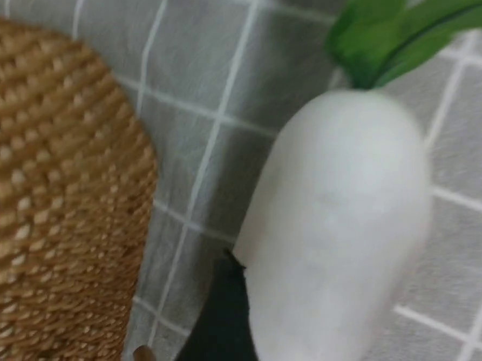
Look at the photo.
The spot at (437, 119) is 0 mm above the table.
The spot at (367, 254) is 49 mm above the table.
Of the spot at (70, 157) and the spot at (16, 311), the spot at (16, 311) is higher.
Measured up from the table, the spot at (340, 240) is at 52 mm.
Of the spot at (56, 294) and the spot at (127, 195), the spot at (127, 195) is lower.
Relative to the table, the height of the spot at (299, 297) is 52 mm.
